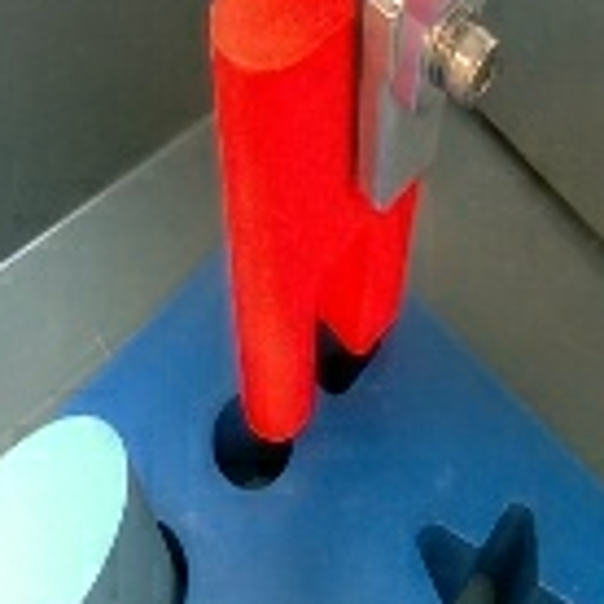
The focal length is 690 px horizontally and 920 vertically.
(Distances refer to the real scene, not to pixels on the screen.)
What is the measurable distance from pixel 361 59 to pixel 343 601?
0.103m

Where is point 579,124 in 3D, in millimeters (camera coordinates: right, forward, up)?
(115, 276, 55)

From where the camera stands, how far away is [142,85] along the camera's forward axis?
285 mm

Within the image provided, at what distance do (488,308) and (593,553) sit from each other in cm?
10.0

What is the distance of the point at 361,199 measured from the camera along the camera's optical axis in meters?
0.148

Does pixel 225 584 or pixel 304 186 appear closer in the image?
pixel 304 186

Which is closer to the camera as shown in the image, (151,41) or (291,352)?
(291,352)

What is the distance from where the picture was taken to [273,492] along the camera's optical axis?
0.186 metres

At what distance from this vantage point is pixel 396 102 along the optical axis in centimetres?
12.4

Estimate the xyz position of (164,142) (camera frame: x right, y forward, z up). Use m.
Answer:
(-0.061, 0.302, 0.053)

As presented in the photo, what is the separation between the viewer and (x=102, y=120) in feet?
0.920

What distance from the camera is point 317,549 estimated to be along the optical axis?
180 millimetres

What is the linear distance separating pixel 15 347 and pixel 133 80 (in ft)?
0.304

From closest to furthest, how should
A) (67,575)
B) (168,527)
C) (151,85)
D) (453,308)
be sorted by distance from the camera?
(67,575) < (168,527) < (453,308) < (151,85)

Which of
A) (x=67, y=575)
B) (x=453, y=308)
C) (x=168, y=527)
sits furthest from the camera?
(x=453, y=308)

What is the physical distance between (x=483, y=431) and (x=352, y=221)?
71 millimetres

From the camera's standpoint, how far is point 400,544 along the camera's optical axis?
17.9 centimetres

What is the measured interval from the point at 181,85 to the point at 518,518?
0.637 ft

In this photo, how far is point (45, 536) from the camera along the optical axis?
0.130 metres

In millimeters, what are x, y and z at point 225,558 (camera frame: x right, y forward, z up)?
(-20, 179, -49)

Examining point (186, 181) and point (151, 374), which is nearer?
point (151, 374)

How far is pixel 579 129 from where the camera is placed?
10.88 inches

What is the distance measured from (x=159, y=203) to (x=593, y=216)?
0.179 meters
